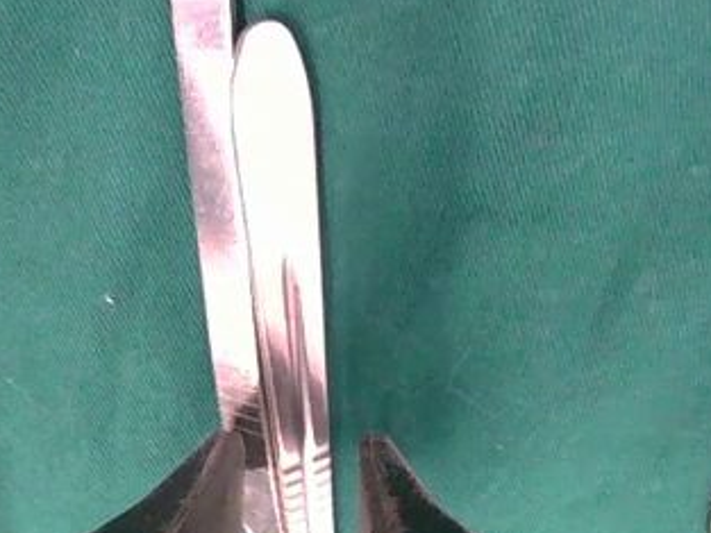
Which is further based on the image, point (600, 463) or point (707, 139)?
point (600, 463)

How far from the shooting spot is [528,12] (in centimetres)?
11.9

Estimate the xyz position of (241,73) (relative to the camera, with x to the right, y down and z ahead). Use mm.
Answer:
(-15, -26, 121)

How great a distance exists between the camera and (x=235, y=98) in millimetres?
123

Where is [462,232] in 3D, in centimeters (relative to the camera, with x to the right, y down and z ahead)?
(1.6, -0.5, 13.3)

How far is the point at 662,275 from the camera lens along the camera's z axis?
0.137 metres

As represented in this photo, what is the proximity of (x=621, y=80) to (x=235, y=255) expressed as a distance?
6.0 cm

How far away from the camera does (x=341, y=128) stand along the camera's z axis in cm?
12.5

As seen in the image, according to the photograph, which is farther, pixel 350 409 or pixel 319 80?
pixel 350 409

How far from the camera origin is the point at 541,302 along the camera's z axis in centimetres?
13.8

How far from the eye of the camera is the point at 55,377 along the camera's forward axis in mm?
143

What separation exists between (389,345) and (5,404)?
0.214ft

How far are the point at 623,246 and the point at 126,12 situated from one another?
0.257 feet

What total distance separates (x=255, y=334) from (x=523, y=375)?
44 mm

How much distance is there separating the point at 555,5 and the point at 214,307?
0.215 feet

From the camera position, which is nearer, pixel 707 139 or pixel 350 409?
pixel 707 139

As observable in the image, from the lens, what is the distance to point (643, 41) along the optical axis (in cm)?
12.1

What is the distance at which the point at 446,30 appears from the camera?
0.393ft

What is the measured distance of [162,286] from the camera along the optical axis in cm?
13.6

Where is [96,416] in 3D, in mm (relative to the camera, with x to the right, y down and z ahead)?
(-44, 25, 147)
